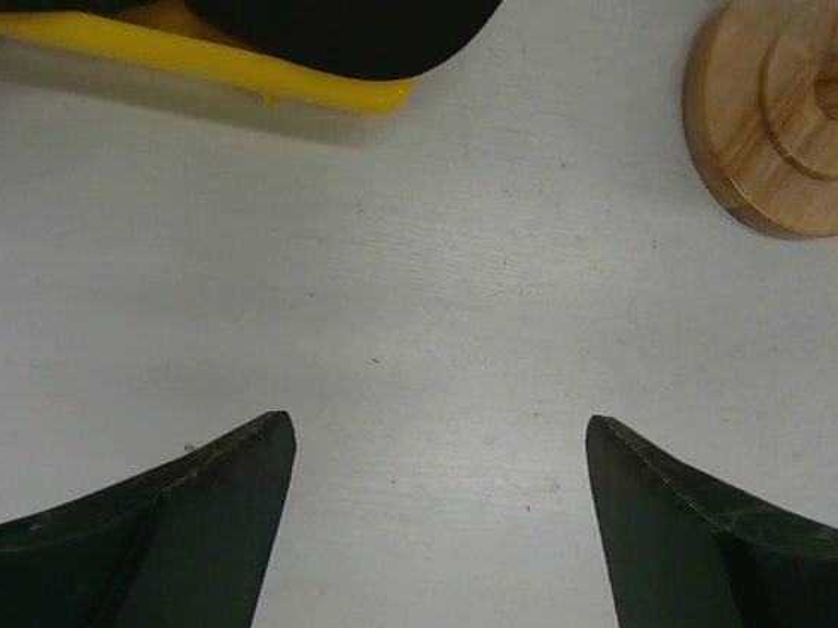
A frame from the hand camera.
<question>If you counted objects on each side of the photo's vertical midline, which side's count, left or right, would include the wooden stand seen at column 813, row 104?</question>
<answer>right</answer>
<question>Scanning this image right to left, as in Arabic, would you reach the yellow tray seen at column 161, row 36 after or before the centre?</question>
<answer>after</answer>
